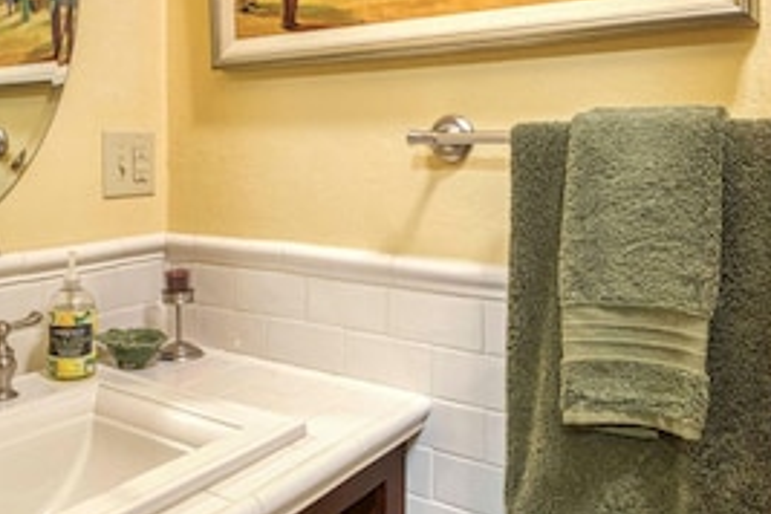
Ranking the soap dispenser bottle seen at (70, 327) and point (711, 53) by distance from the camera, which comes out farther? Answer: The soap dispenser bottle seen at (70, 327).
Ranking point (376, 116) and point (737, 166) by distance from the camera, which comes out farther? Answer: Point (376, 116).
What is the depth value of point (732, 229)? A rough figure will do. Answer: 34 inches.
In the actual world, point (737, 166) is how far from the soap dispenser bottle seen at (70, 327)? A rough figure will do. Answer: 32 inches.
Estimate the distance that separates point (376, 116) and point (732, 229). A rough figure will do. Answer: 19 inches.
